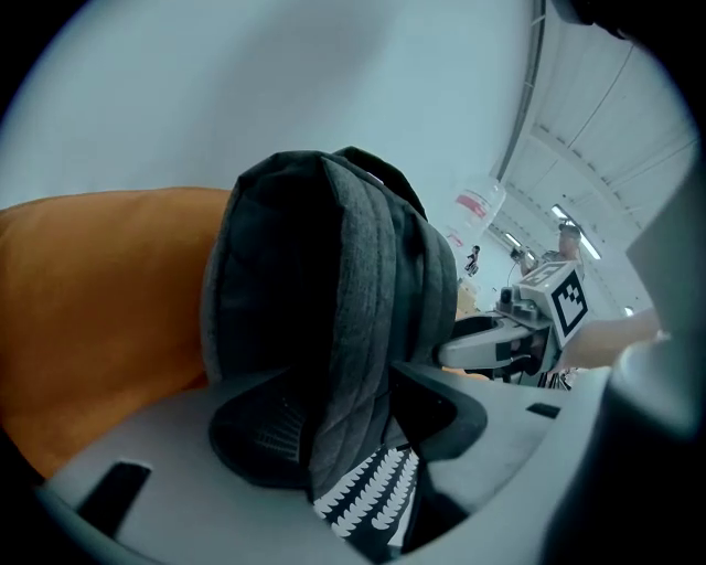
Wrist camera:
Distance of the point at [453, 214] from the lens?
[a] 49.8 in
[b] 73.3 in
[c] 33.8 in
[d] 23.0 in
[c]
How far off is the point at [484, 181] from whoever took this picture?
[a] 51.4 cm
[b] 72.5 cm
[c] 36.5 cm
[b]
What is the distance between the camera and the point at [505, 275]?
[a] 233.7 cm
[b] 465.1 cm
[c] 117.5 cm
[b]
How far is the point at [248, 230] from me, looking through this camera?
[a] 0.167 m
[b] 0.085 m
[b]
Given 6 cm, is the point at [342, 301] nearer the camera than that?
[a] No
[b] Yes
[a]
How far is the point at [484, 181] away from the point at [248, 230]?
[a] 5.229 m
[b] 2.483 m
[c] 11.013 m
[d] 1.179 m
[d]
